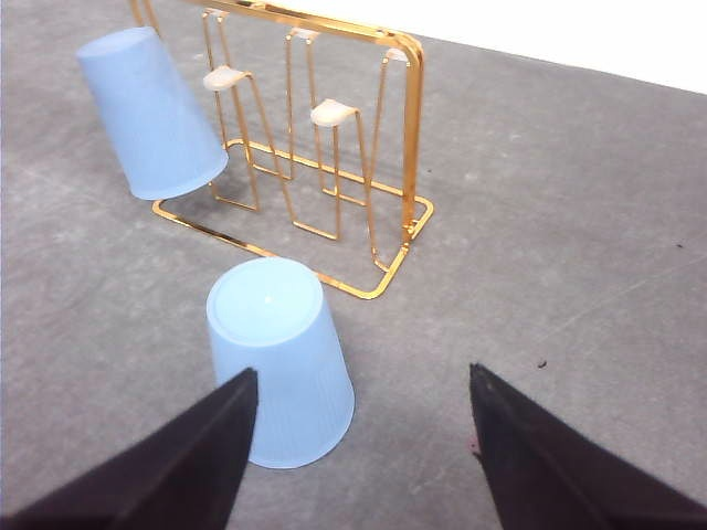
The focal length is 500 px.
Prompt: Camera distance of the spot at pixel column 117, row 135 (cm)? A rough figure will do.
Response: 36 cm from the camera.

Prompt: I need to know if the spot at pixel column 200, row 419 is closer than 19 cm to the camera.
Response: Yes

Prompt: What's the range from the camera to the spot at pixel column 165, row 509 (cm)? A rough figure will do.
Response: It's 8 cm away.

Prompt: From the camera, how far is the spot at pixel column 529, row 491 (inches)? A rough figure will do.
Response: The depth is 4 in.

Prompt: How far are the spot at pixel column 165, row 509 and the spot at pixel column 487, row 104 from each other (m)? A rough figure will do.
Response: 0.57 m or so.

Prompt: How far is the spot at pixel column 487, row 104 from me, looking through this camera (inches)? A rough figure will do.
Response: Estimated at 23 in.

